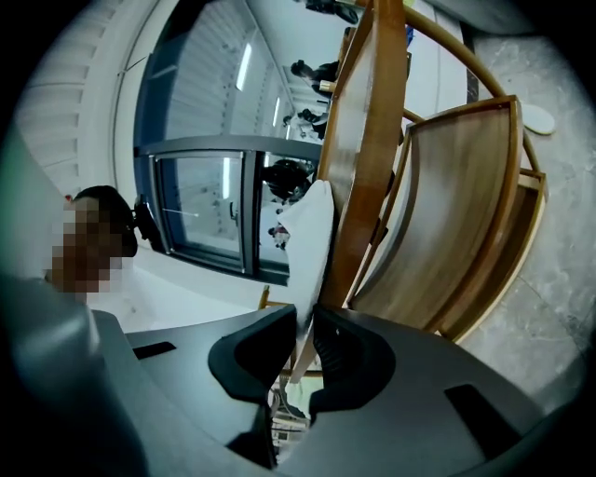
**From where this photo was taken, how far away is the spot at (271, 290) in m? Answer in JSON.**
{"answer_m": 0.948}

**I'd like to know how much farther the spot at (196, 306) is than the spot at (291, 160) from where the camera is. (in m) Answer in JSON.**
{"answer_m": 0.142}

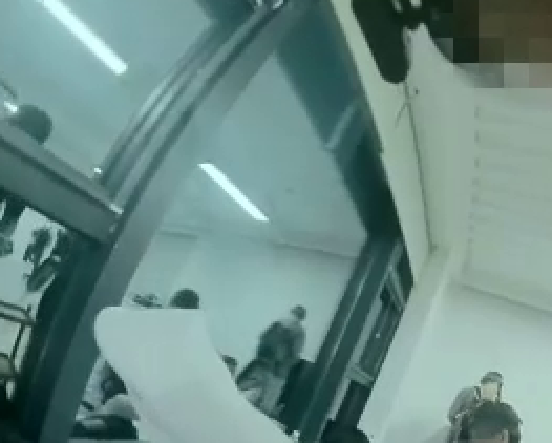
**From where this photo was taken, how far away is the spot at (162, 72) in m? Answer in JSON.**
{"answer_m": 0.819}

**I'd like to know how much farther the spot at (412, 278) is than the spot at (43, 240) from where the camera is. (in m) Answer in JSON.**
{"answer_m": 2.105}

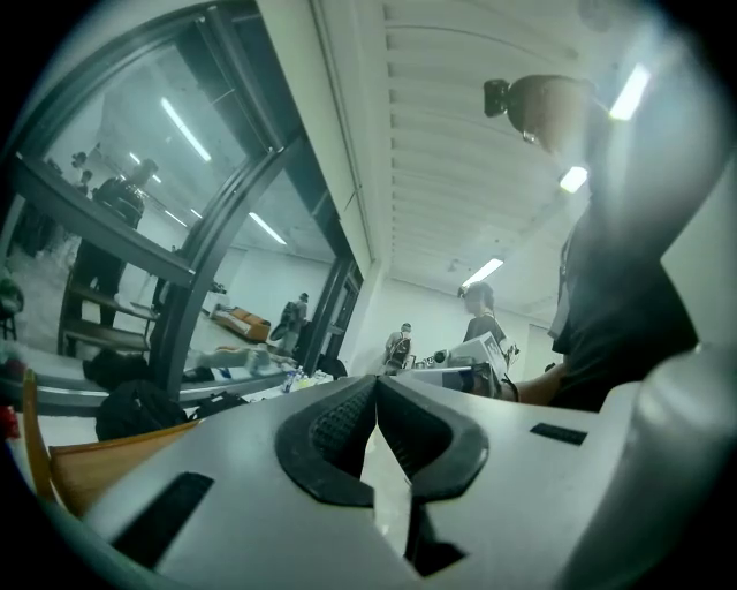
**From where this photo was taken, how far away is the spot at (500, 297) in m? Answer in JSON.**
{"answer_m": 3.596}

